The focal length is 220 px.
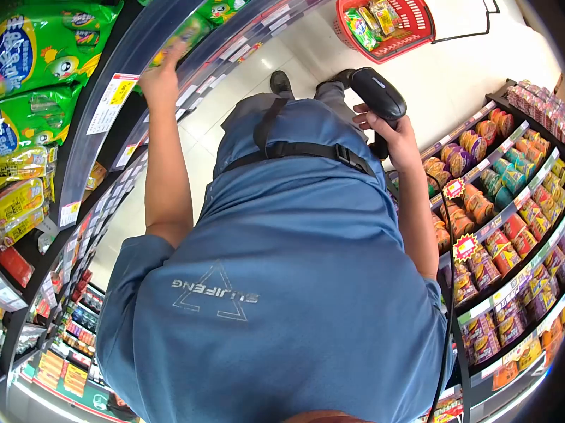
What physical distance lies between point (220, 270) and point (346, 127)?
28.8 cm

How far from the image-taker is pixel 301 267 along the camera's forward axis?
18.8 cm

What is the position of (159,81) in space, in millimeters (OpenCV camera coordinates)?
(-183, -201, 248)

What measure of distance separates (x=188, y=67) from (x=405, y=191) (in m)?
0.486

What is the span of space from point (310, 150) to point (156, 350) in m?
0.276

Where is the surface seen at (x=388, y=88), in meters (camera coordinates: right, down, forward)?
(0.167, -0.182, 0.261)

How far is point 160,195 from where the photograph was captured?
31.2 centimetres

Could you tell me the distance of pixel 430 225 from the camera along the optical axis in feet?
1.078

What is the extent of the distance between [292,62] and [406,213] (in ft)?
3.030

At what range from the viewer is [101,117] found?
0.578 feet

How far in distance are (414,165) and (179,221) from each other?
38.6 centimetres

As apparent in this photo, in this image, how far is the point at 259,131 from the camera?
0.937 feet

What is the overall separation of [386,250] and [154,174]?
357 millimetres

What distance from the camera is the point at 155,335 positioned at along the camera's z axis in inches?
5.12

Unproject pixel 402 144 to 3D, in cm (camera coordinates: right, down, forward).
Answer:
(18.8, -10.1, 28.8)

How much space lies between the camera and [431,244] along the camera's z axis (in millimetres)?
329

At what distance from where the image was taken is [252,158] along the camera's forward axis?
30.2 centimetres

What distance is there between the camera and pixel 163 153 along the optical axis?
0.994 feet
